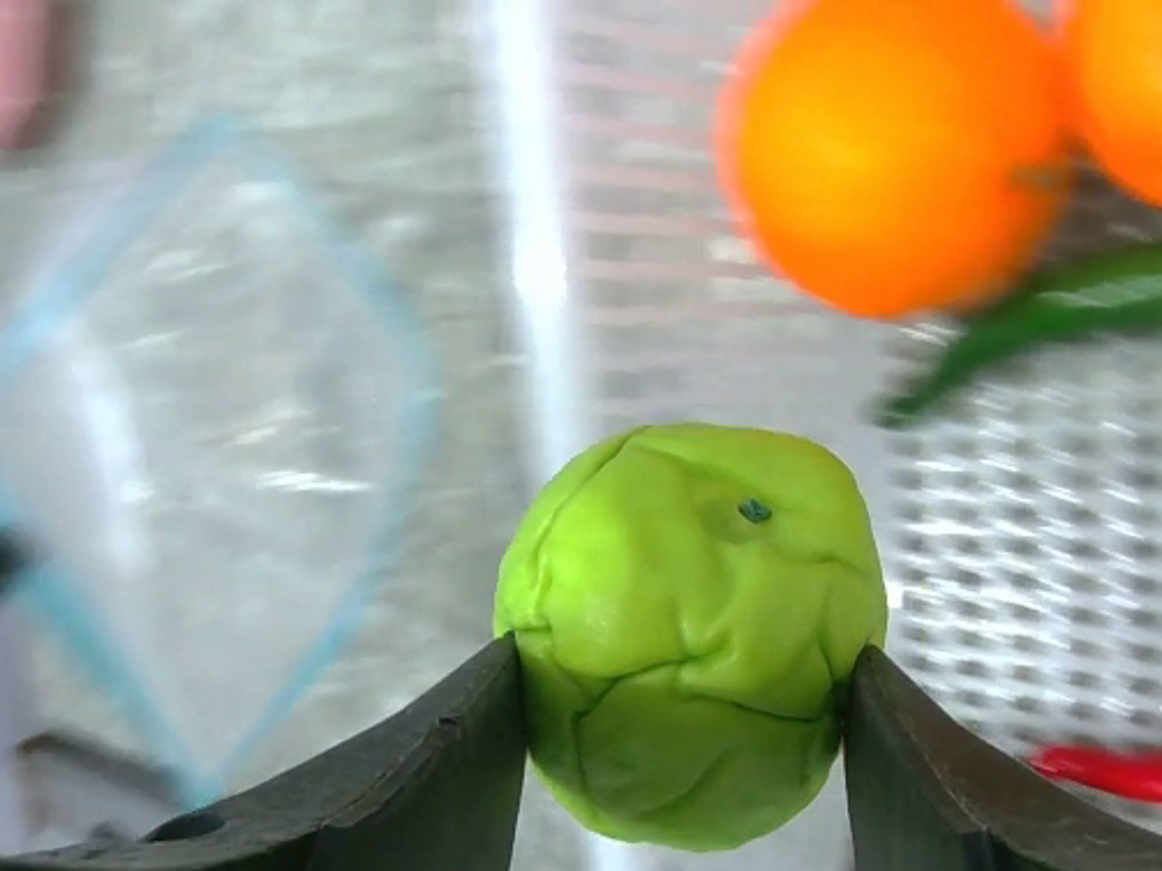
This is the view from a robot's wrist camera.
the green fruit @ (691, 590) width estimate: 5.5 cm.
